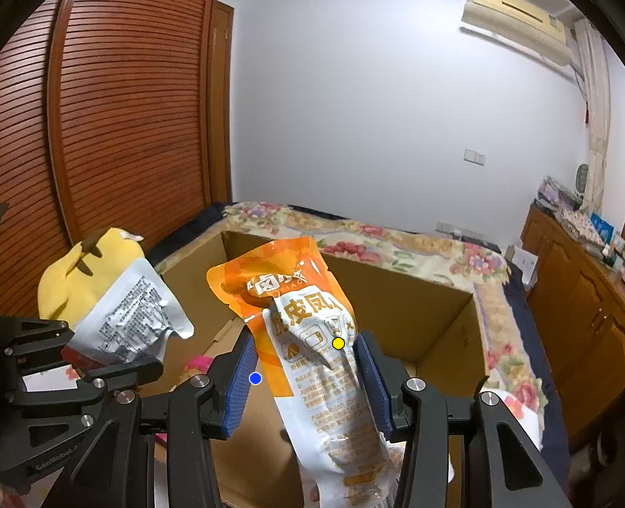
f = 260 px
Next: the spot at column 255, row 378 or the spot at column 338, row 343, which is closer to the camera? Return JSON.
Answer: {"estimate": "spot at column 338, row 343"}
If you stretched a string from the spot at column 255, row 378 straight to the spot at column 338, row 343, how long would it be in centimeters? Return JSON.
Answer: {"estimate_cm": 20.1}
